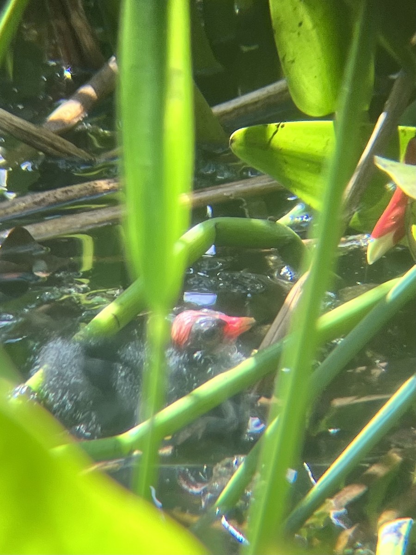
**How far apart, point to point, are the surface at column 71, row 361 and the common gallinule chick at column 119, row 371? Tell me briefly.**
~1.9 cm

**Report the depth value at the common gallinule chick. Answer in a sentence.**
The common gallinule chick sits about 34.2 cm away.

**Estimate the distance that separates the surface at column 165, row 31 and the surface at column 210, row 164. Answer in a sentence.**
That's roughly 31.8 cm.

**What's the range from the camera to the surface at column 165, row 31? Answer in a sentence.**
Its depth is about 18.9 cm.

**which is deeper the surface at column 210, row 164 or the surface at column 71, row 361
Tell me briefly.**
The surface at column 210, row 164, by depth.

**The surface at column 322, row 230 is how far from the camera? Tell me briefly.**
19.3 cm from the camera.

